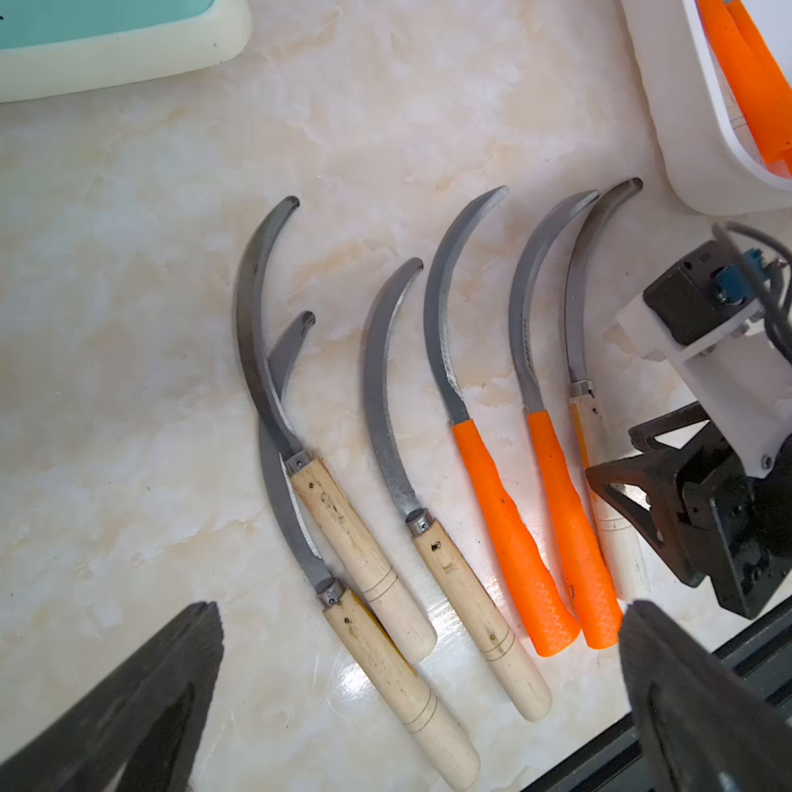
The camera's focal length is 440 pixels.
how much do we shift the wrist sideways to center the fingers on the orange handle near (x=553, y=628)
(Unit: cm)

9 centimeters right

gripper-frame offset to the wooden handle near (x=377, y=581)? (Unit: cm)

2 centimeters left, then 13 centimeters down, then 12 centimeters forward

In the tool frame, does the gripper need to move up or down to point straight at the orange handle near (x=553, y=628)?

down

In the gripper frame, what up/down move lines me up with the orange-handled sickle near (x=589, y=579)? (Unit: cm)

15 centimeters down

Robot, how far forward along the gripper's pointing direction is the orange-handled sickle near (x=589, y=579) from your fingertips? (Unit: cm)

14 centimeters

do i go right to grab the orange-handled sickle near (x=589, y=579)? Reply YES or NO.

YES

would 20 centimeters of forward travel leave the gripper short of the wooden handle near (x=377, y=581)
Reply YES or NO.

NO

